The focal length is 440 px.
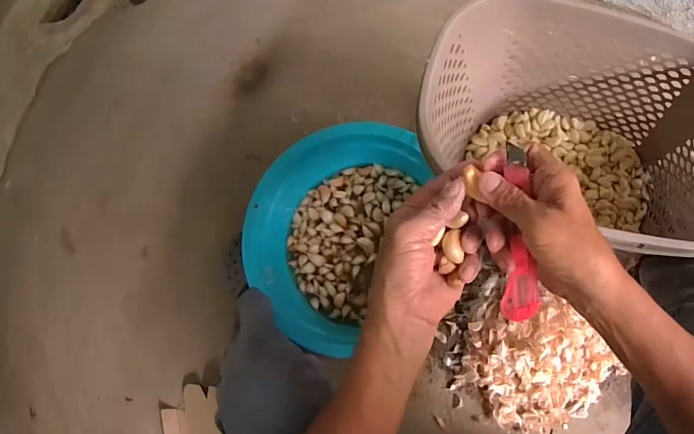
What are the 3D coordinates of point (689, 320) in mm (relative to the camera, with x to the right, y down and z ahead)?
(326, 102, 317)

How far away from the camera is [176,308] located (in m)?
1.065

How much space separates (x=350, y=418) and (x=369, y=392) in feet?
0.096

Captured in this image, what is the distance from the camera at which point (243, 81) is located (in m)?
1.133

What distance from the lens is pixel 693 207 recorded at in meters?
0.517

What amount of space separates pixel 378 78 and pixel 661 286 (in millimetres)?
754

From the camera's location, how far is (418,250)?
0.349 metres

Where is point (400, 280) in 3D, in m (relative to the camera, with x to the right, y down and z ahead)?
(0.043, 0.052, 0.349)

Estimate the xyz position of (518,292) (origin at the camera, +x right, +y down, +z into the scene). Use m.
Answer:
(0.148, 0.066, 0.354)

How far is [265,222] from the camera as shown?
2.670 ft

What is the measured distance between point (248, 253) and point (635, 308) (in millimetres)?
666

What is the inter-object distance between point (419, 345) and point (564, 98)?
0.568 meters

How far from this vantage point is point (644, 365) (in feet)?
0.889

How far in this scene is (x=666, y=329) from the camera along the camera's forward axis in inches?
10.24

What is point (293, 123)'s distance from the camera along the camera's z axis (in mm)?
1031

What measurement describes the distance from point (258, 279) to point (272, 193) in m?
0.156

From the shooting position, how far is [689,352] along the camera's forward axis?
24.8 cm
